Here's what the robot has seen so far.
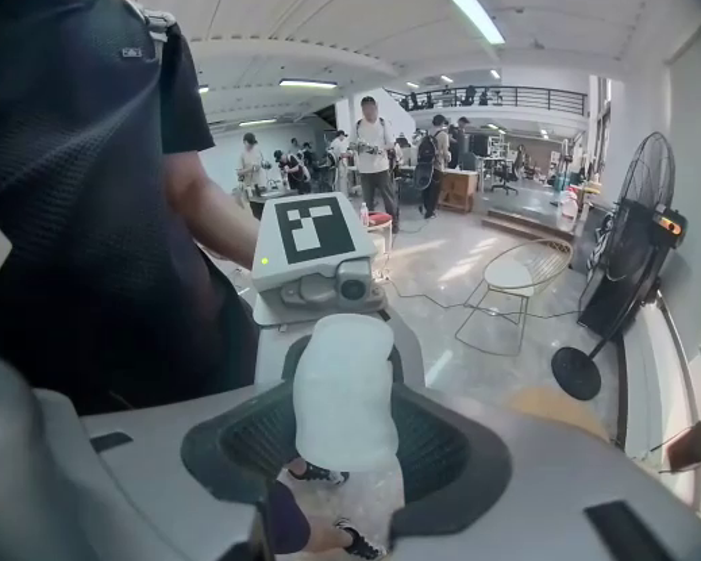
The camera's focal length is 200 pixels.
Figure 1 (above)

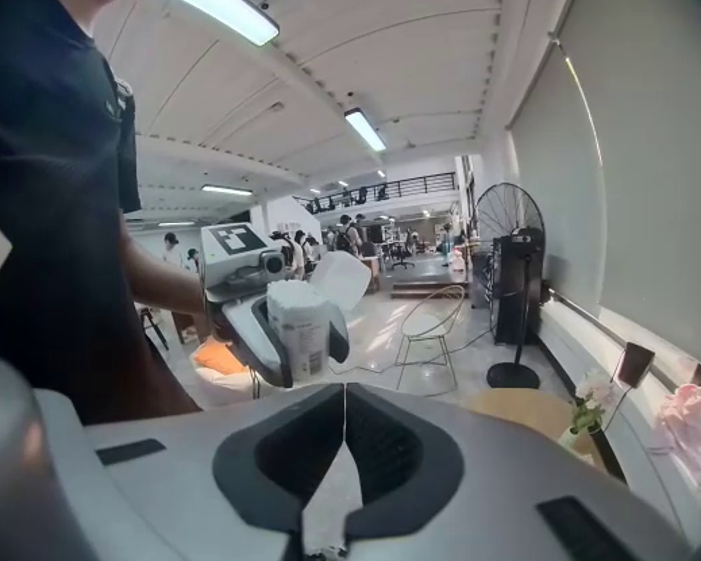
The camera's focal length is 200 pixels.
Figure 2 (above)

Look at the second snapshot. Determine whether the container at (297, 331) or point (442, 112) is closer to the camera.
The container at (297, 331).
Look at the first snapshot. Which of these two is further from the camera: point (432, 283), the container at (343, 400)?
Point (432, 283).
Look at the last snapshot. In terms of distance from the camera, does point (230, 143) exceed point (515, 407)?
Yes.
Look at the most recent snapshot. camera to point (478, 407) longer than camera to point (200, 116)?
No.
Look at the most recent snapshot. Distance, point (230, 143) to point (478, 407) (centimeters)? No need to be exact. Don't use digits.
Three hundred ninety-four centimetres.
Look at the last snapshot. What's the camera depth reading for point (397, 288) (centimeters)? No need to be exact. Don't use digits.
Four hundred three centimetres.
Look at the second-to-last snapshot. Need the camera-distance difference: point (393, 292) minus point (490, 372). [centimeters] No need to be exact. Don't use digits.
Seventy-four centimetres.
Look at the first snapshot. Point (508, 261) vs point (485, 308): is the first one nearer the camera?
Yes.
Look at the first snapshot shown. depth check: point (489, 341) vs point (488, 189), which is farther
Point (488, 189).
